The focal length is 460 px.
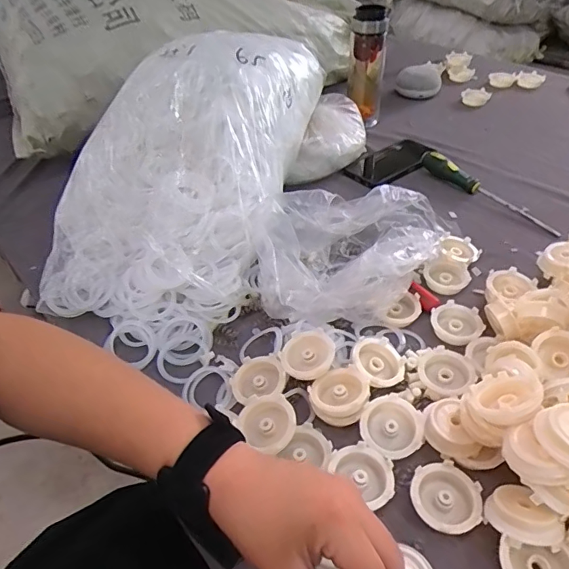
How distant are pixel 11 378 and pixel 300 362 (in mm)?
251

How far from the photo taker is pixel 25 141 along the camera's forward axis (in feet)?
2.371

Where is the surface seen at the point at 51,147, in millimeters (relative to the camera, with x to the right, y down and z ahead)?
(-379, -223, 752)

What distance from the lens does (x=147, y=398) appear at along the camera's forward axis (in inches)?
11.62

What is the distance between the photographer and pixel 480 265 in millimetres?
592

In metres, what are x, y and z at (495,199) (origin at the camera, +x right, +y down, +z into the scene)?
(0.321, -0.129, 0.703)

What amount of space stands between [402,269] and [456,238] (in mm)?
189

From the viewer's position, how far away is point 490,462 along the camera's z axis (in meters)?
0.393

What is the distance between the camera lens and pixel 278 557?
0.245 m

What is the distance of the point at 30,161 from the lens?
77.8 centimetres

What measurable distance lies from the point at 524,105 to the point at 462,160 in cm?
29.5

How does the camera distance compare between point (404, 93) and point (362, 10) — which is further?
point (404, 93)

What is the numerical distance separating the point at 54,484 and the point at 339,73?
1.158 metres

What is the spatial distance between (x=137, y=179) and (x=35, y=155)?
0.334m

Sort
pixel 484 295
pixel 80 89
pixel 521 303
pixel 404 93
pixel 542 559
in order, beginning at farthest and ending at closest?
pixel 404 93
pixel 80 89
pixel 484 295
pixel 521 303
pixel 542 559

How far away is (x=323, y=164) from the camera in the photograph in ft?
2.409

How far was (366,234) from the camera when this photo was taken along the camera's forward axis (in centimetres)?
63.4

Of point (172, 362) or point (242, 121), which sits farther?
point (242, 121)

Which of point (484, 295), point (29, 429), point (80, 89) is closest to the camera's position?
point (29, 429)

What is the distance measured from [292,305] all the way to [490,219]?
36.4 centimetres

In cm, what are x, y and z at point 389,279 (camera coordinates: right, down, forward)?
(10.9, -0.5, 47.8)

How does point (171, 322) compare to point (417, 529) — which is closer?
point (417, 529)

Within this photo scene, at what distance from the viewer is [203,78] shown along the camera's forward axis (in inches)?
23.08
